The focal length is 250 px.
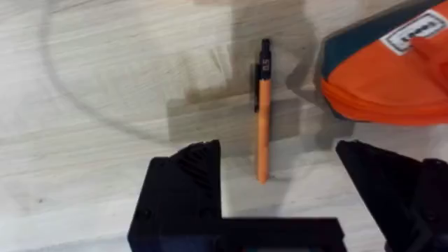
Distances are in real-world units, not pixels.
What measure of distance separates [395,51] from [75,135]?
10.72 inches

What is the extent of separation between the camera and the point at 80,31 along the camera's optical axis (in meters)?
0.201

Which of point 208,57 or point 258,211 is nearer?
point 208,57

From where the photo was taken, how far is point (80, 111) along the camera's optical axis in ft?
0.748

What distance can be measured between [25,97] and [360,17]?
291 millimetres

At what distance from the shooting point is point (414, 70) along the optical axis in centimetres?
16.6

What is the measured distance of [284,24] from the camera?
0.210 meters

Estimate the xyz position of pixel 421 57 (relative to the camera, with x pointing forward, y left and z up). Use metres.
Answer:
(0.168, -0.131, 0.047)

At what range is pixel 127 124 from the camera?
9.31 inches

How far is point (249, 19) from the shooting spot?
0.677 feet

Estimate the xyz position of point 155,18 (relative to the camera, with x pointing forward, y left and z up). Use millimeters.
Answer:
(201, 53, 87)

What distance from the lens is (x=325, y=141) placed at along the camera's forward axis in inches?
10.23

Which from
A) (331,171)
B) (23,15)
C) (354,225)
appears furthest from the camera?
(354,225)

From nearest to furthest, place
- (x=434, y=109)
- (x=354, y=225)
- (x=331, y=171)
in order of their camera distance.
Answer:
(x=434, y=109) < (x=331, y=171) < (x=354, y=225)

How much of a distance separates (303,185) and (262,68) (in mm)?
143

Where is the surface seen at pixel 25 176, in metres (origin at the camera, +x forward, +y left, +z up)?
(0.252, 0.194, -0.047)

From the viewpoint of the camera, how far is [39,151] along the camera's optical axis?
0.242m

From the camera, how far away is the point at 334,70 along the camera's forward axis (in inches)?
7.82

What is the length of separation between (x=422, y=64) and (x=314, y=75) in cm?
8.0

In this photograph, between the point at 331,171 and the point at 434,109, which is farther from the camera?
the point at 331,171

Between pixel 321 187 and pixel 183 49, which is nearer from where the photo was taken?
pixel 183 49

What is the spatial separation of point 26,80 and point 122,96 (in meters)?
0.078
